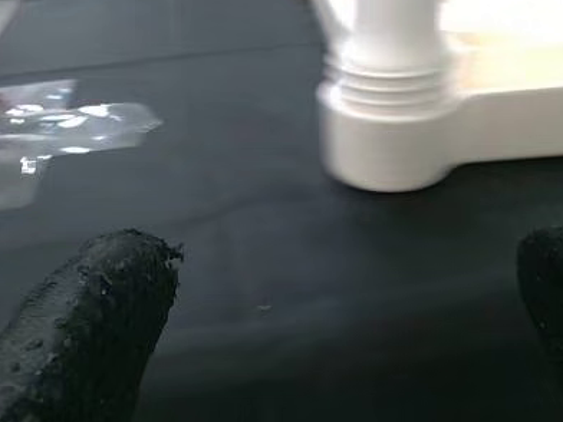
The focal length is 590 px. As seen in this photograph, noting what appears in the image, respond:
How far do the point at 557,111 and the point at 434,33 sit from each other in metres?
0.073

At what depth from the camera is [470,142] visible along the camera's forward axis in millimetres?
245

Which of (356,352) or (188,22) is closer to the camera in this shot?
(356,352)

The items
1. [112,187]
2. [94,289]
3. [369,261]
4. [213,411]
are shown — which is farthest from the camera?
[112,187]

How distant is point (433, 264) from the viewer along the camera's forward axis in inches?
8.27

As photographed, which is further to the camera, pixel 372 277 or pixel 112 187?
pixel 112 187

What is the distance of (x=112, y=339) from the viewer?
7.5cm

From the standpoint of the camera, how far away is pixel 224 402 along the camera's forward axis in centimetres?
18.5

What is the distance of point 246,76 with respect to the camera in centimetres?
36.9

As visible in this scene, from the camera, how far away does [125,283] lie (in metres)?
0.081

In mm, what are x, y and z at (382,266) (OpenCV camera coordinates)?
(37, 20, 211)

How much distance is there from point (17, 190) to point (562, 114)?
0.244m

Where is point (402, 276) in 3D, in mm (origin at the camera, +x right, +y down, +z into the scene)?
(44, 24, 207)

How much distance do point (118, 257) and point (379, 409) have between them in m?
0.139

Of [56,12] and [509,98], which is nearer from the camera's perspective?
[509,98]

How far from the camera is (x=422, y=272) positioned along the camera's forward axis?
20.7 cm

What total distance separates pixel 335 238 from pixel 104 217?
99 millimetres

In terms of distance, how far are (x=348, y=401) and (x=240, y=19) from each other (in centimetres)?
35.6

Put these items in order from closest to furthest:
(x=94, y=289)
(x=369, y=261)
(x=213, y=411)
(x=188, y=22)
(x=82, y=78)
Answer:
1. (x=94, y=289)
2. (x=213, y=411)
3. (x=369, y=261)
4. (x=82, y=78)
5. (x=188, y=22)

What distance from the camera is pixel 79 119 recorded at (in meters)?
0.328

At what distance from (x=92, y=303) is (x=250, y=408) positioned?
5.01 inches

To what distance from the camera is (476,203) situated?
23.7 centimetres

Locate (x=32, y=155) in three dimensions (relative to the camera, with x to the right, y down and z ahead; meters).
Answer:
(-0.125, -0.028, 0.296)
